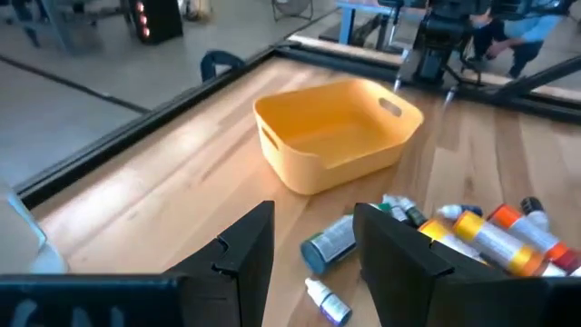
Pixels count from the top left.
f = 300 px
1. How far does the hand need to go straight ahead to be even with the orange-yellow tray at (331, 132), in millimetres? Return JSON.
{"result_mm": 389}
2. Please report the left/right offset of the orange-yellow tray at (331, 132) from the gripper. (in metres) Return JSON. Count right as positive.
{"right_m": 0.054}
